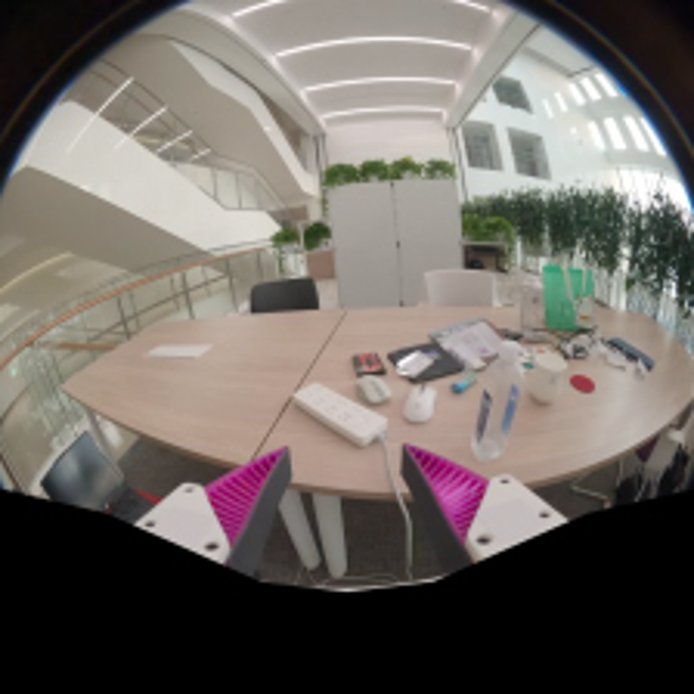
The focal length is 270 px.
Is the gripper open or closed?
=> The gripper is open.
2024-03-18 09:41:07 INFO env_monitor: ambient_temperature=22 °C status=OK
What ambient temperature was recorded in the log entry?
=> 22 °C
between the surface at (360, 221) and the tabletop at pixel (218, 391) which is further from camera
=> surface at (360, 221)
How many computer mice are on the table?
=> There are two computer mice on the table.
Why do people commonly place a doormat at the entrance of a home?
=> A doormat allows people to wipe dirt and moisture from their shoes before entering.
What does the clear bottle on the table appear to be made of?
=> The bottle appears to be made of transparent plastic.
